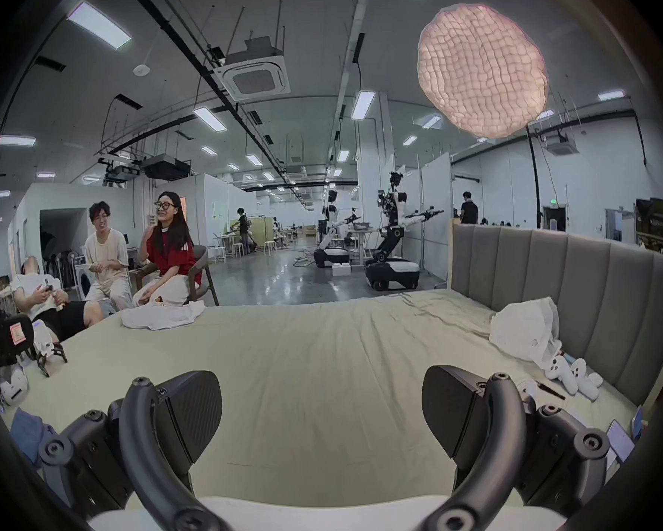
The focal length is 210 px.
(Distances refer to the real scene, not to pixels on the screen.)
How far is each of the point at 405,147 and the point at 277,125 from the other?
14.392ft

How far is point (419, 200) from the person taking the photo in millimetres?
3254

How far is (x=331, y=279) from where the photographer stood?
10.927 feet

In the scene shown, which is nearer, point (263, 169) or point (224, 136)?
point (224, 136)

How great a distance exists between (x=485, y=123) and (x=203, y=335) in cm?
171.1

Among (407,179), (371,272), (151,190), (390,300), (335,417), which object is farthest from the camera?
(151,190)

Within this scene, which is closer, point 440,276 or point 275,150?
point 440,276

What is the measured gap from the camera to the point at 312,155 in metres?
7.203

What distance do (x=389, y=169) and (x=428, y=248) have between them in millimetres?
1728

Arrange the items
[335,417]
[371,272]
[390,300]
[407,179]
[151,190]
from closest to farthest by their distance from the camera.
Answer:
[335,417] → [390,300] → [371,272] → [407,179] → [151,190]

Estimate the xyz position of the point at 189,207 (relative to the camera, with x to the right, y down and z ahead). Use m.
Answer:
(-4.632, -1.919, 5.761)

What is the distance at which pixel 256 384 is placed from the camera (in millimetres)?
433

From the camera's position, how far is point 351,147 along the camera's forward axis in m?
6.384

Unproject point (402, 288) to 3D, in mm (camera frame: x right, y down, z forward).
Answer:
(894, 280, 2564)

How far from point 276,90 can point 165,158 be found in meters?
4.333

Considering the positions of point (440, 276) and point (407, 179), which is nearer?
point (440, 276)

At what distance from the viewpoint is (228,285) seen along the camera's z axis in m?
3.368

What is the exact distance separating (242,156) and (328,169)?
10.319 ft

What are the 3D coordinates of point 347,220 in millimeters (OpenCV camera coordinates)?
(308, -863, 4042)

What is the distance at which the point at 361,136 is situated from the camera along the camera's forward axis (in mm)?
5426

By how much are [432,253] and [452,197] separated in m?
0.968

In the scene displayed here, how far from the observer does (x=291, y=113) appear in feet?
18.062

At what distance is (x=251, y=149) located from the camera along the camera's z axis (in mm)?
6337
